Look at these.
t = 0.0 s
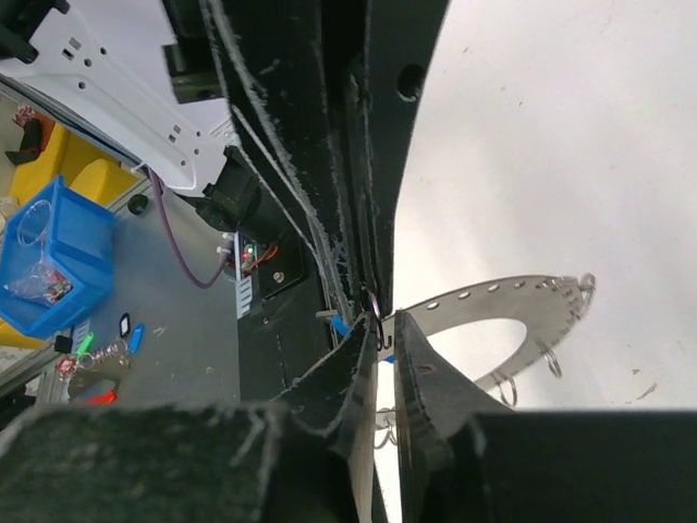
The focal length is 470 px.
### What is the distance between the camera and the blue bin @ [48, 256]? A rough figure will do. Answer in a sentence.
From the viewpoint of this photo, the blue bin @ [48, 256] is 76 cm away.

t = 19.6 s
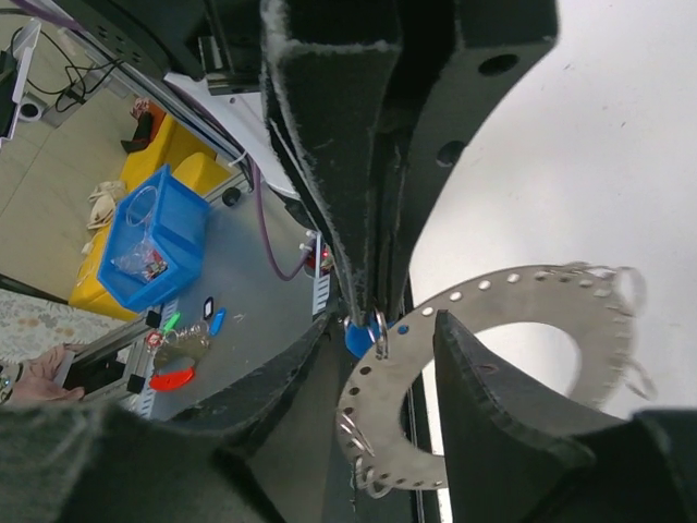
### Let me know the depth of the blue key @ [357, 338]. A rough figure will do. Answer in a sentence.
Relative to the camera, the blue key @ [357, 338] sits at a depth of 18 cm.

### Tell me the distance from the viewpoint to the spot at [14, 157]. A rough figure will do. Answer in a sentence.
The estimated depth of the spot at [14, 157] from the camera is 266 cm.

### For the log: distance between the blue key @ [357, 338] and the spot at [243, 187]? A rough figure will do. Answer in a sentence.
The Euclidean distance from the blue key @ [357, 338] to the spot at [243, 187] measures 81 cm.

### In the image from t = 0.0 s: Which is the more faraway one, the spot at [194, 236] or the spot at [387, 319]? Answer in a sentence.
Of the spot at [194, 236] and the spot at [387, 319], the more remote from the camera is the spot at [194, 236].

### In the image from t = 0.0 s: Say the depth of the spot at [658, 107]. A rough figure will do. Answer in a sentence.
In camera coordinates, the spot at [658, 107] has a depth of 41 cm.

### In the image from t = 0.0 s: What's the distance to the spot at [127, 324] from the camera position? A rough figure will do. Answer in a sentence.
From where the picture was taken, the spot at [127, 324] is about 76 cm away.

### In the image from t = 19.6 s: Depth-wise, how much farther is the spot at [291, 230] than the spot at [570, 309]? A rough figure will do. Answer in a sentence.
Subtracting the depth of the spot at [570, 309] from that of the spot at [291, 230] gives 59 cm.

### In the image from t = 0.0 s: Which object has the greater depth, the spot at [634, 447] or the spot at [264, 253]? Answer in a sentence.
Between the spot at [634, 447] and the spot at [264, 253], the object deeper in the scene is the spot at [264, 253].

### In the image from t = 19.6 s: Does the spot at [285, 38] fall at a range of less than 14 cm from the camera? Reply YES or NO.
YES

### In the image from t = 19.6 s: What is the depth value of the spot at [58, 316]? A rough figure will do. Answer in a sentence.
Seen from the camera, the spot at [58, 316] lies at a depth of 245 cm.

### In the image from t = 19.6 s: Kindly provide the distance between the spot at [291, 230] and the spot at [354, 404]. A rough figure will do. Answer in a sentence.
The spot at [291, 230] and the spot at [354, 404] sit about 60 cm from each other.

